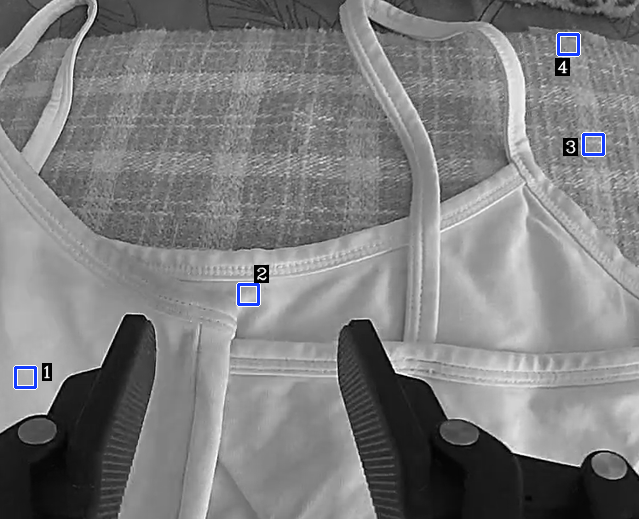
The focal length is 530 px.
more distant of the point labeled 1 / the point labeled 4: the point labeled 4
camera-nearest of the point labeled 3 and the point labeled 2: the point labeled 2
